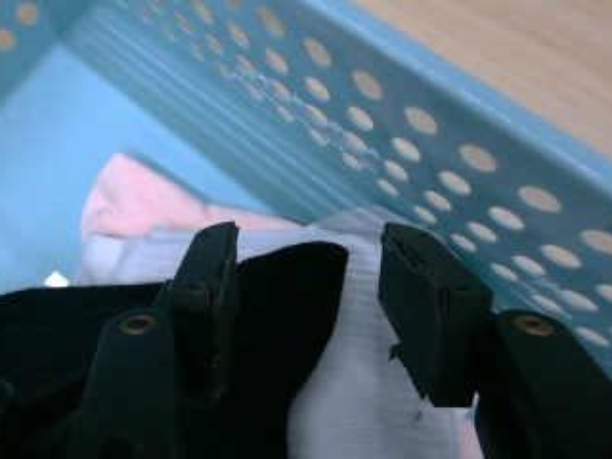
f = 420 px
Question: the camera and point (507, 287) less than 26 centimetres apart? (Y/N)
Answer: Y

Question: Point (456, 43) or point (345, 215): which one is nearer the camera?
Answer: point (345, 215)

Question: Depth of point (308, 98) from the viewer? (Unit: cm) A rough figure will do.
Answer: 13

